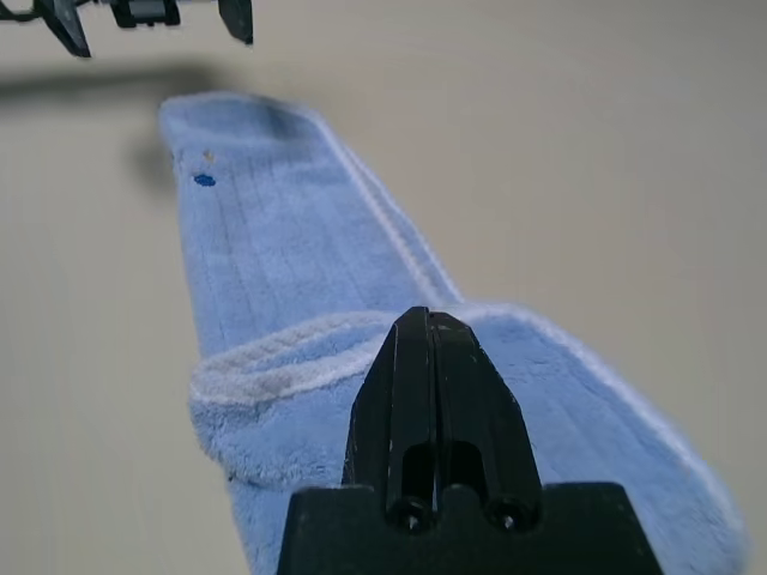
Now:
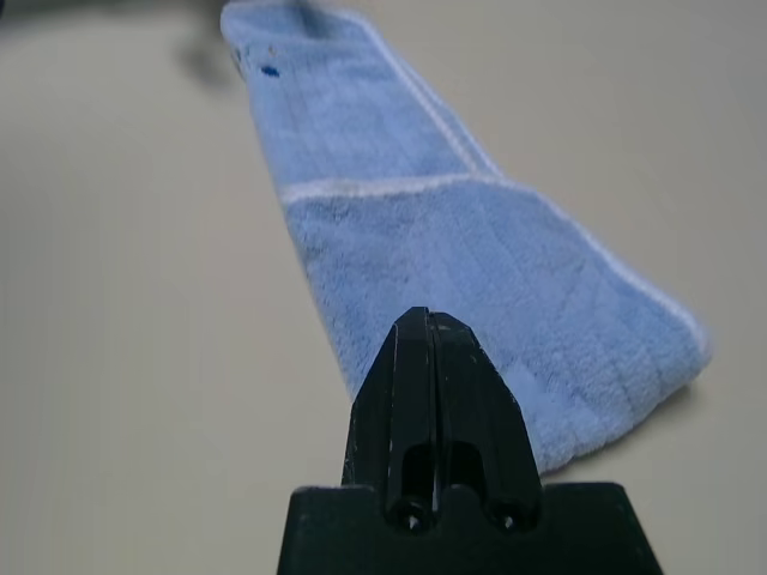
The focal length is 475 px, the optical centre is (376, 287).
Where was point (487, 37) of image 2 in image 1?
[448, 134]
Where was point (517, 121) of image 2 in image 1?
[482, 232]
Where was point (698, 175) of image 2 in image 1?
[679, 293]
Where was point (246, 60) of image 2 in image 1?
[179, 166]
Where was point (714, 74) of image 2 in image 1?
[680, 174]
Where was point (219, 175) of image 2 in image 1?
[133, 309]
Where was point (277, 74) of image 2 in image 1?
[212, 183]
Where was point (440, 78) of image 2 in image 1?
[398, 181]
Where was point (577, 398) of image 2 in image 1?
out of view
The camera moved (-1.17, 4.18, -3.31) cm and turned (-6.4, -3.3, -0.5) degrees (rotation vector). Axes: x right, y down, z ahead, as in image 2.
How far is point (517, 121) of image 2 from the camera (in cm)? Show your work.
Match in image 1: (482, 232)
Lens distortion: small
With the camera's turn undone = (482, 232) rotated by (6.4, 3.3, 0.5) degrees = (514, 177)
Shift in y = 177 - 121 = 56 px
Pixels from centre = 177 - 287 = -110 px
Depth = (focal length × move down - pixels from centre × move ahead) / shift = (475 × 4.18 - (-110) × (-3.31)) / 56 = (1985.5 - 364.1) / 56 = 1621.4 / 56 = 29.0 cm
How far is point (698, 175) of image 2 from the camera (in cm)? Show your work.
Match in image 1: (679, 293)
Lens distortion: small
With the camera's turn undone = (679, 293) rotated by (6.4, 3.3, 0.5) degrees = (721, 242)
Shift in y = 242 - 175 = 67 px
Pixels from centre = 242 - 287 = -45 px
Depth = (focal length × move down - pixels from centre × move ahead) / shift = (475 × 4.18 - (-45) × (-3.31)) / 67 = (1985.5 - 148.95) / 67 = 1836.55 / 67 = 27.4 cm
